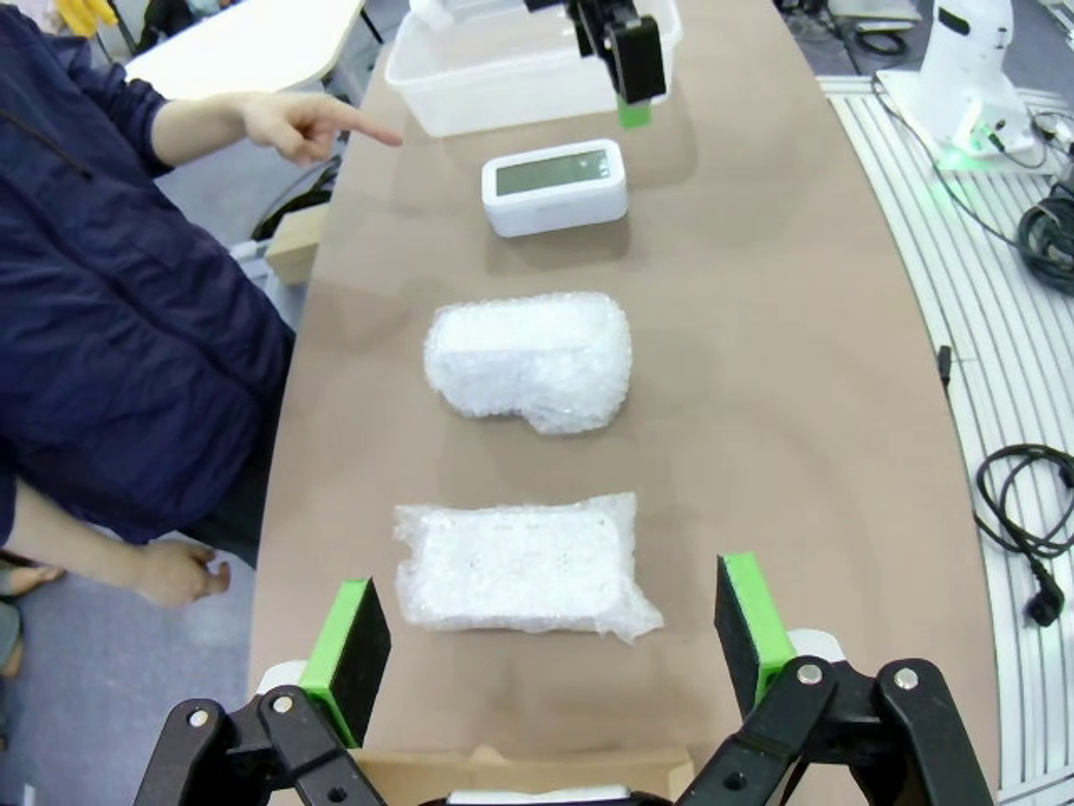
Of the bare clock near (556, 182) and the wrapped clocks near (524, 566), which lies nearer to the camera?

wrapped clocks

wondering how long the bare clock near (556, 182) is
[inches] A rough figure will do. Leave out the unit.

5

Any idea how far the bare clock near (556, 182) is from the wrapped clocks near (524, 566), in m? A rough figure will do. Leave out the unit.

0.35

